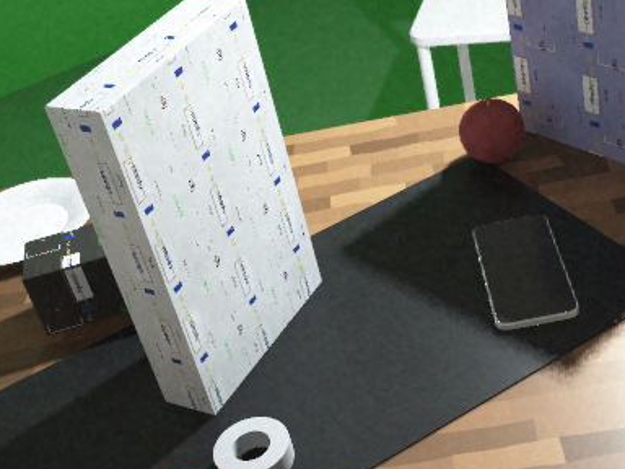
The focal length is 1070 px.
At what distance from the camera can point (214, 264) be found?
2.965 feet

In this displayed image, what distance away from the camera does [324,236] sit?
1119 mm

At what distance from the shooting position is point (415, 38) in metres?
2.36

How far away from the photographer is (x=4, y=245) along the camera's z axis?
4.075 feet

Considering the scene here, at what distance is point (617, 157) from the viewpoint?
1.11 m

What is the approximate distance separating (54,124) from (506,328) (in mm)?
421

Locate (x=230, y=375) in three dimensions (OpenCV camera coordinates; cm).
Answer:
(-7.2, 12.4, 94.7)

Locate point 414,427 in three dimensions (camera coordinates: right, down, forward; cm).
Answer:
(8.3, 15.8, 87.3)

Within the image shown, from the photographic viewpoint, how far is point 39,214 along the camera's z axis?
1282 mm

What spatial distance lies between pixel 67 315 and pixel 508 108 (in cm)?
50.3

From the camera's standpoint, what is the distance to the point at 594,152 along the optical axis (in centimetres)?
113.5

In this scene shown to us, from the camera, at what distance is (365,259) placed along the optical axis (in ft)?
3.52

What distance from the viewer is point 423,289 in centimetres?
101.4

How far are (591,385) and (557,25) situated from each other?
399 millimetres

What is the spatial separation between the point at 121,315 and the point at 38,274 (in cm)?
9.4

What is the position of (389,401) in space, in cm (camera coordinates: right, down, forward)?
(6.5, 14.1, 90.3)
